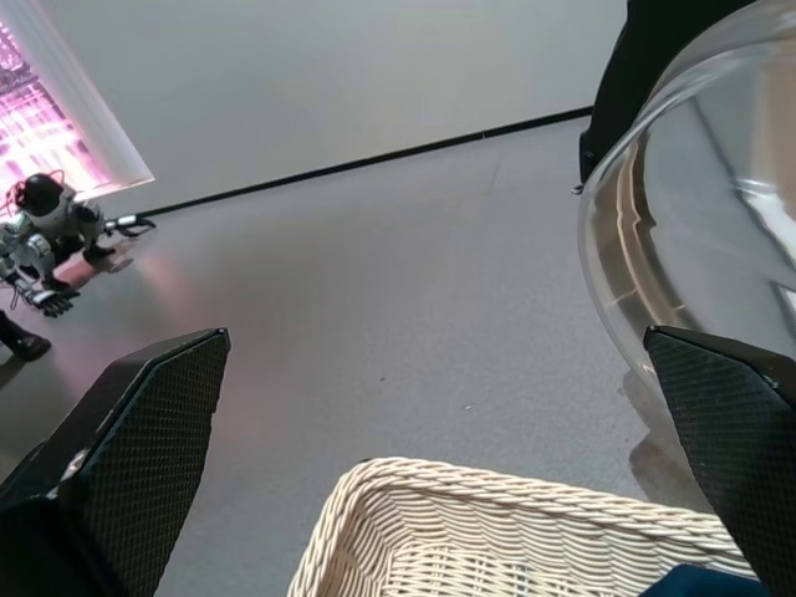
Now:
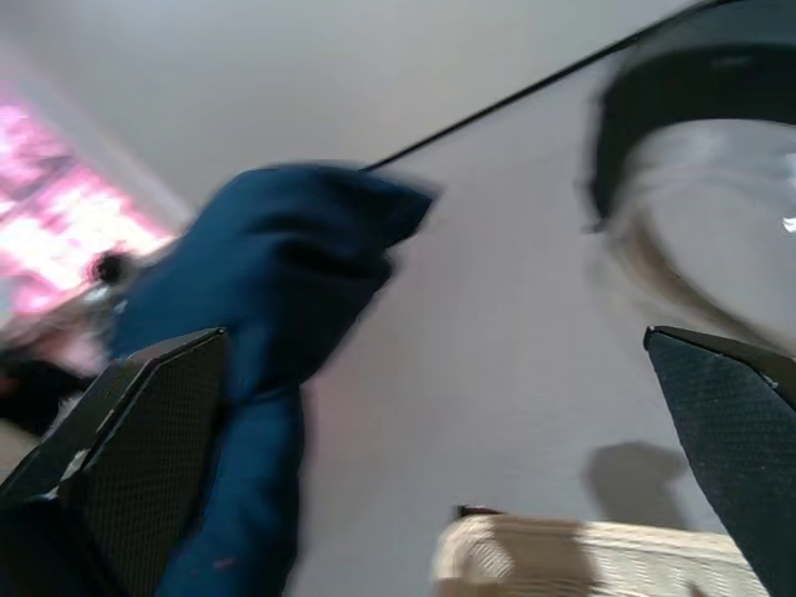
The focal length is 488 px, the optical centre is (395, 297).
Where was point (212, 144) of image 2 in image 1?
[187, 100]
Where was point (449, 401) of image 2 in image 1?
[372, 396]
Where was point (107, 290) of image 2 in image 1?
[22, 218]
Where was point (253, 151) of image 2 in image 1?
[229, 118]
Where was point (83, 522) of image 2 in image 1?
on the gripper
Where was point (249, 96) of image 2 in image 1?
[239, 60]
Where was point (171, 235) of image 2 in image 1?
[117, 185]
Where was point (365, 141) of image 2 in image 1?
[346, 137]
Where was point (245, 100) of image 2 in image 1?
[234, 63]
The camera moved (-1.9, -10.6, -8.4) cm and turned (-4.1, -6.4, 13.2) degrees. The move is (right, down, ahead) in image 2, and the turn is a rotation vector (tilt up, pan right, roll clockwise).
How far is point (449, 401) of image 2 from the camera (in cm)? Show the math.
Same point in image 1: (372, 396)
Lens distortion: small
Corrected for the turn = (372, 396) rotated by (4.1, 6.4, -13.2) degrees = (445, 357)
Disparity in y = 357 - 401 = -44 px
Pixels from centre = 357 - 297 = 60 px
Depth = (focal length * move down - pixels from centre * move ahead) / disparity = (488 * (-10.6) - 60 * (-8.4)) / (-44) = (-5172.8 - (-504)) / (-44) = -4668.8 / (-44) = 106.1 cm
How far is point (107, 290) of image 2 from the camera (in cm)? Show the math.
Same point in image 1: (22, 218)
Lens distortion: small
Corrected for the turn = (22, 218) rotated by (4.1, 6.4, -13.2) degrees = (88, 265)
Disparity in y = 265 - 290 = -25 px
Pixels from centre = 265 - 297 = -32 px
Depth = (focal length * move down - pixels from centre * move ahead) / disparity = (488 * (-10.6) - (-32) * (-8.4)) / (-25) = (-5172.8 - 268.8) / (-25) = -5441.6 / (-25) = 217.7 cm
